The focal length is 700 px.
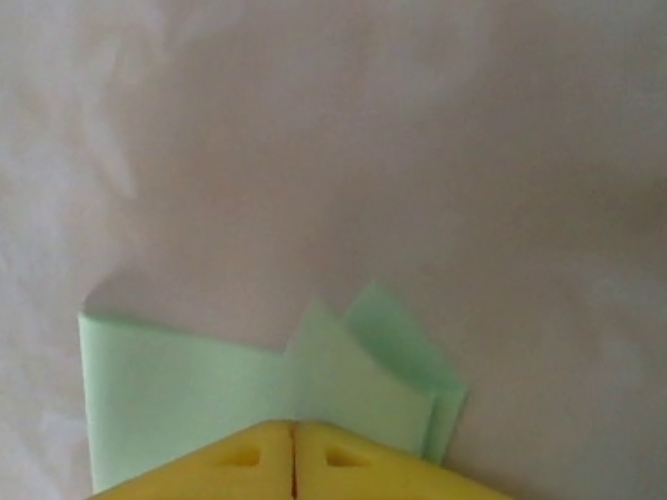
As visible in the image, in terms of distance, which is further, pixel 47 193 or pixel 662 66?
pixel 47 193

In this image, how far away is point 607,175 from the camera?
0.218ft

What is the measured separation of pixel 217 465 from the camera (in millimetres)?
79

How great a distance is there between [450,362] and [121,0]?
0.076m

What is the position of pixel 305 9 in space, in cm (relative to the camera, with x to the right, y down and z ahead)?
(-0.4, -3.0, 8.5)

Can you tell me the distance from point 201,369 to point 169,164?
0.106ft

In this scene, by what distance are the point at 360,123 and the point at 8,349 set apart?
0.111 m

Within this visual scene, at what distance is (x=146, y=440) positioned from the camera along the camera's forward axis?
12.4 cm

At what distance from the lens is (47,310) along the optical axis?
0.140 meters

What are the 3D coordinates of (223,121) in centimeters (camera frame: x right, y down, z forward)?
(-1.6, -1.8, 9.8)

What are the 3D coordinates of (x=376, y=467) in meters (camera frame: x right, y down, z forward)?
(0.005, 0.024, 0.079)

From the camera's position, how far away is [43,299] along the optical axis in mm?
140

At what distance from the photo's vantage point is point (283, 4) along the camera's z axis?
87mm

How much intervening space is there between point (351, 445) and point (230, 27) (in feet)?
0.186

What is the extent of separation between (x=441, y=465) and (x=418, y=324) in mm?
17

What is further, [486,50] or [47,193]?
[47,193]

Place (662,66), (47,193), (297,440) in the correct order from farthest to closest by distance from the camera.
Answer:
1. (47,193)
2. (297,440)
3. (662,66)

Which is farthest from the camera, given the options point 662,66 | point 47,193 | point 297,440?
point 47,193

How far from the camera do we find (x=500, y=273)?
7.5 cm

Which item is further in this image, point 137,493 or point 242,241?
point 242,241

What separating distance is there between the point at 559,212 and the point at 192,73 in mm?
57

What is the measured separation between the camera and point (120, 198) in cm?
11.7

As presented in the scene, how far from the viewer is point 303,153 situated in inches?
3.52
